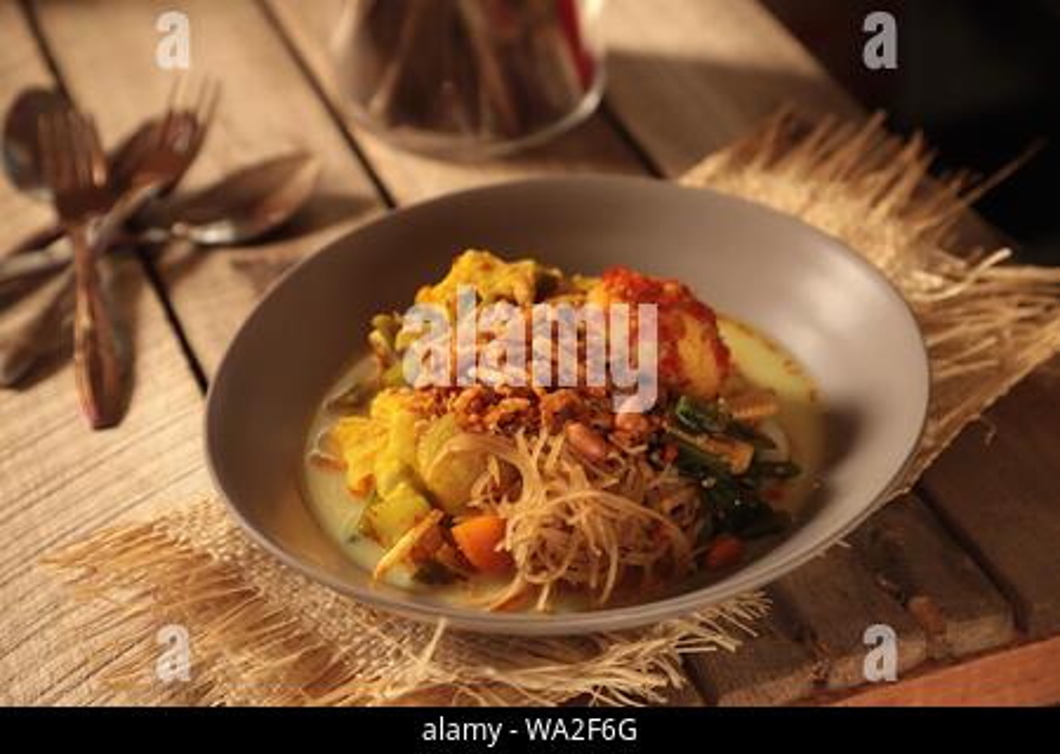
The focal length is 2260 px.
How far does the bowl rim lie from the point of view of this shot?
roughly 66.6 cm
How far does the metal fork at (78, 217) lie from the point of view of this shot?
roughly 90.9 cm
Need the bowl rim's length.
roughly 21.1 cm
